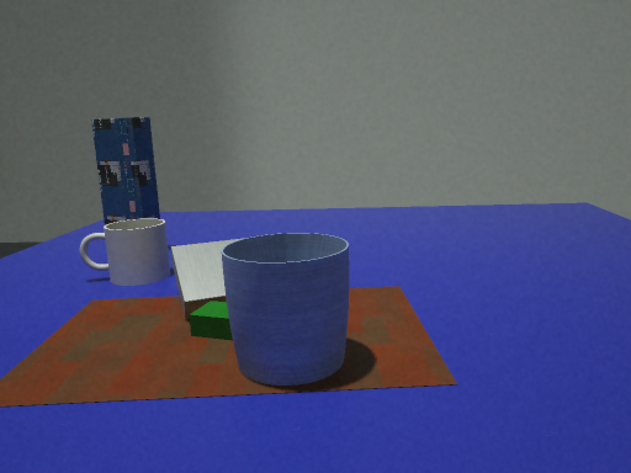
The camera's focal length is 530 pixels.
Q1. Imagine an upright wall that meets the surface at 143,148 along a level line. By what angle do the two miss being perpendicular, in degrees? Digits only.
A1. 90

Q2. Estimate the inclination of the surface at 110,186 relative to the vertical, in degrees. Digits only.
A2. 0

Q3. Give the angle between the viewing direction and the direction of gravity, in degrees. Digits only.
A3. 78

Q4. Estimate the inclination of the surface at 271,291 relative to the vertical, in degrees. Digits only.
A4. 1

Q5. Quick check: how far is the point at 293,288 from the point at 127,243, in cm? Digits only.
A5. 39.2

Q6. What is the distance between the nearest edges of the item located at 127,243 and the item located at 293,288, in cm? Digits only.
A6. 28.1

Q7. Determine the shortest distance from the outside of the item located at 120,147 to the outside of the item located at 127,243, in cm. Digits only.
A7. 6.5

